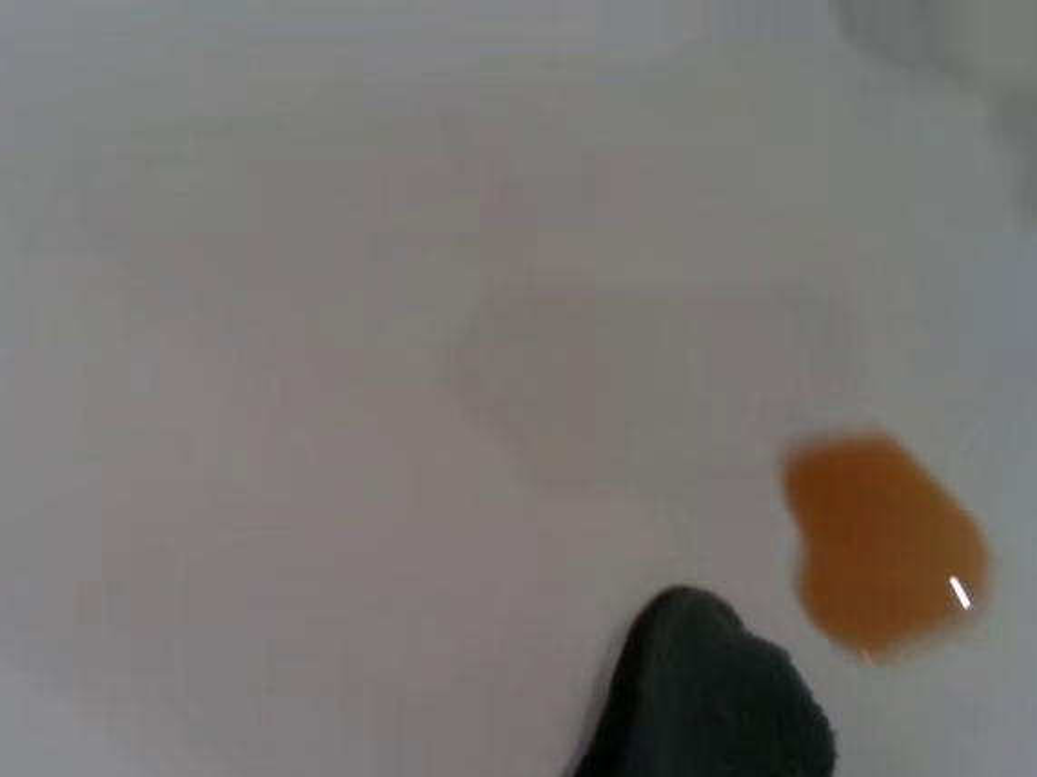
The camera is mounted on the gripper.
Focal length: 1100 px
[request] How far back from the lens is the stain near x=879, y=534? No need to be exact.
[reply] 10in
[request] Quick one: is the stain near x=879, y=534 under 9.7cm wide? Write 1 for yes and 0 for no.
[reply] 1
